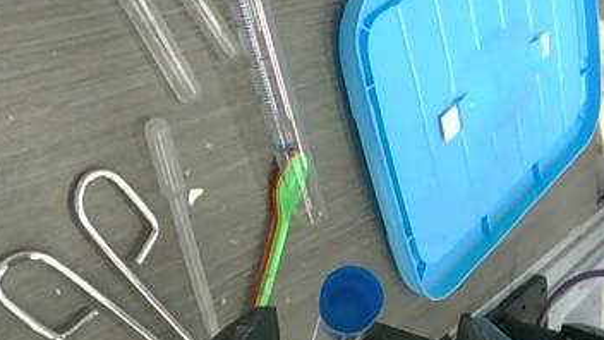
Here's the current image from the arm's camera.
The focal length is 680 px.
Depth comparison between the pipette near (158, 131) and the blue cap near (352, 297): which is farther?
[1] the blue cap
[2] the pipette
2
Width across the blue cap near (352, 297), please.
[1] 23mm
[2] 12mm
2
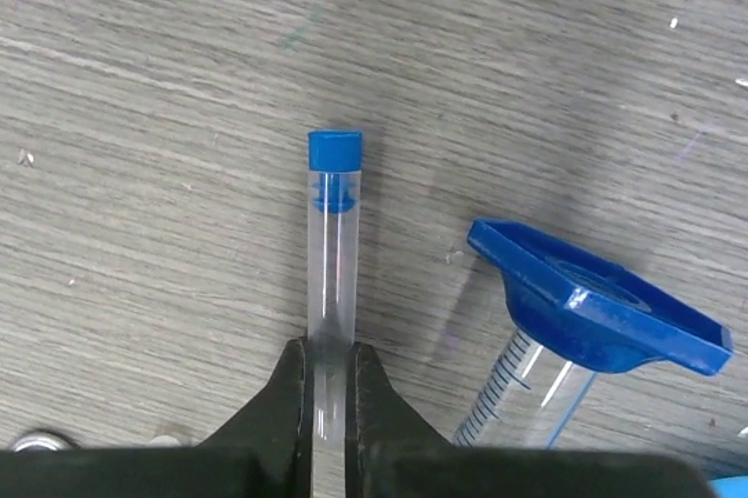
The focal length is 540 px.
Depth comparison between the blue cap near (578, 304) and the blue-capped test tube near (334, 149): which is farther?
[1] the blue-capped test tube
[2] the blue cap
1
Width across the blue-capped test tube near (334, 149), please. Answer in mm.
12mm.
